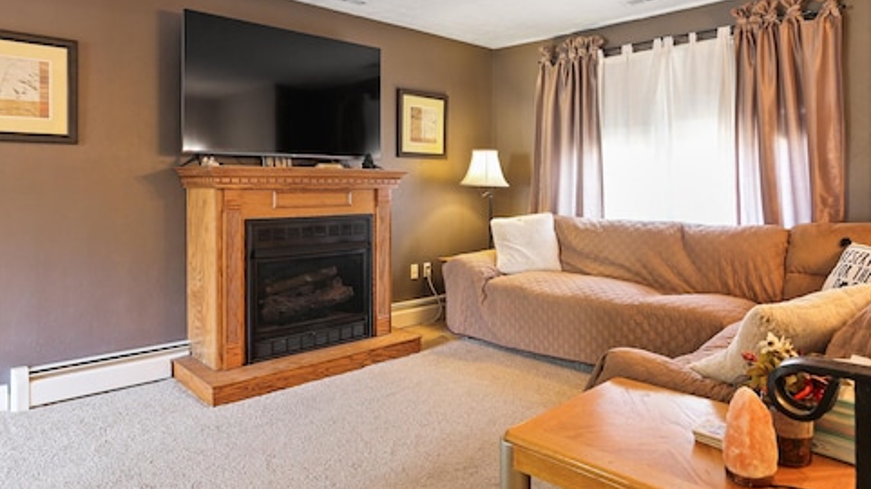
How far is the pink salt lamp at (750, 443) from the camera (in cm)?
117.2
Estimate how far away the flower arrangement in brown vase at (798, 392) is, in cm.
123.8
